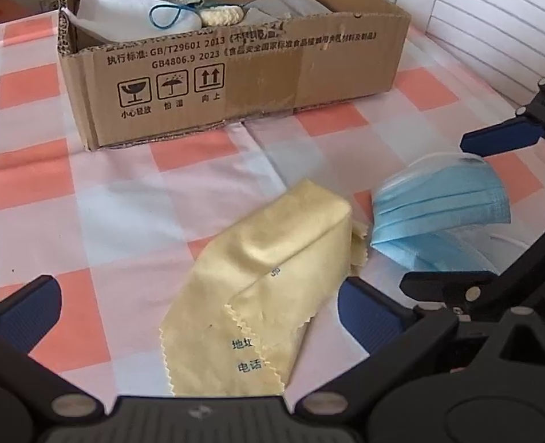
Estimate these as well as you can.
### Find the distance between the point at <427, 384> and the camera. Give it in inches.
2.7

### Measured from the camera, is the point at <150, 354> farther than the point at <148, 270>?
No.

### The point at <417, 283> and the point at <501, 14>: how much farther off is the second one (inches)?
8.1

### What's the depth of the point at <452, 9> in this frame (inches)?
17.8

### distance from camera to the point at <352, 156> (inches)?
11.8

